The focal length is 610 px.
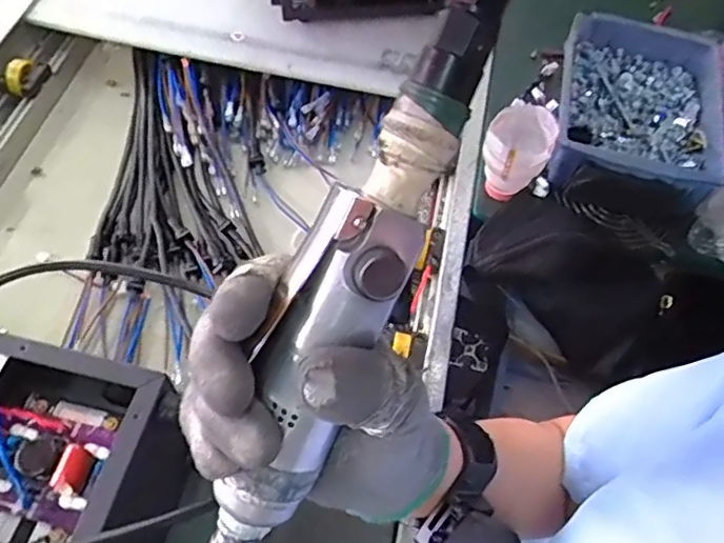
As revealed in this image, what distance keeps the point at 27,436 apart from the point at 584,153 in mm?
557

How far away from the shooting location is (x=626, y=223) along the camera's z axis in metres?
0.680

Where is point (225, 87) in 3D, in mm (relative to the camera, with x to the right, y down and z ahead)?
(-187, -252, 835)

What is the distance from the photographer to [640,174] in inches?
24.83

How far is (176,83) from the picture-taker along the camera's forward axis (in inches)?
32.54

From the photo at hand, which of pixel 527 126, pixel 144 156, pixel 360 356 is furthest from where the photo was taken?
pixel 144 156

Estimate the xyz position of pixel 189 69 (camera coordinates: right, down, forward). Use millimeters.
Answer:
(-234, -274, 826)

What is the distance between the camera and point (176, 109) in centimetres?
81.9

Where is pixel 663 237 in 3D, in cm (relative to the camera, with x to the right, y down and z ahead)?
(33.2, -3.8, 66.9)

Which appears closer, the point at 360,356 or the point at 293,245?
the point at 360,356

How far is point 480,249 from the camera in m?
0.587

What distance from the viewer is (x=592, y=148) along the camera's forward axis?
2.052ft

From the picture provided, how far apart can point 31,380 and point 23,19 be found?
24.43 inches

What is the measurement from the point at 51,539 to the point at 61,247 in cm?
42.7

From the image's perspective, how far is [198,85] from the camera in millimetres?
823

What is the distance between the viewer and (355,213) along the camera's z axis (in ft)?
0.712

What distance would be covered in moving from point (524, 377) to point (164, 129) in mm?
559

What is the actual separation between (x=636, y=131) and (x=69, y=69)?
0.737 m

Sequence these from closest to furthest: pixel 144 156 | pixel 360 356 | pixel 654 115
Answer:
pixel 360 356 < pixel 654 115 < pixel 144 156

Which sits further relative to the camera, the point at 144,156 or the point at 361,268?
the point at 144,156

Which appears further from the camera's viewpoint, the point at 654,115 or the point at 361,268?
the point at 654,115

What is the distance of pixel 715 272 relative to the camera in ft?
2.237

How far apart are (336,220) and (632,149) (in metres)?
0.554
